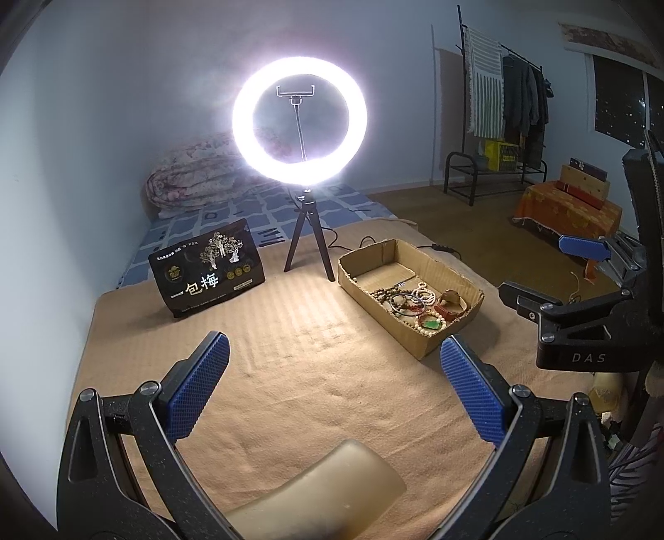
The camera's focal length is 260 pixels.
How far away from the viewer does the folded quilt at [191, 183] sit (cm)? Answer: About 104.3 centimeters
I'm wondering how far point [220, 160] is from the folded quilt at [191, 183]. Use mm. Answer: About 179 millimeters
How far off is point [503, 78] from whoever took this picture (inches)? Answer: About 55.2 inches
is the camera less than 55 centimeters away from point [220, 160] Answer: No
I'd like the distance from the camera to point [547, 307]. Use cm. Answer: About 10.8 centimeters
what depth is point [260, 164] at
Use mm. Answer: About 453 millimeters
